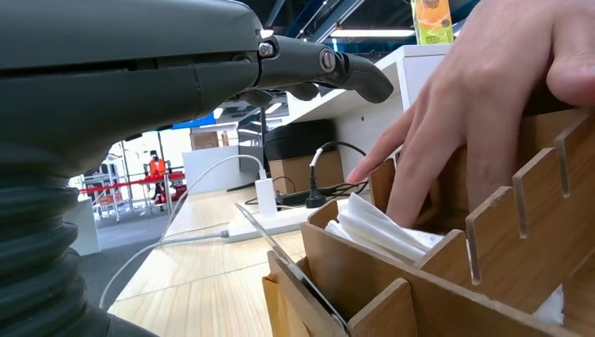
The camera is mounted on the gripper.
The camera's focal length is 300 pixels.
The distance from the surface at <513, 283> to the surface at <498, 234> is 2 cm.
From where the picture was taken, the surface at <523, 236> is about 10 cm away.
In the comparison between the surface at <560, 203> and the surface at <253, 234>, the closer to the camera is the surface at <560, 203>.
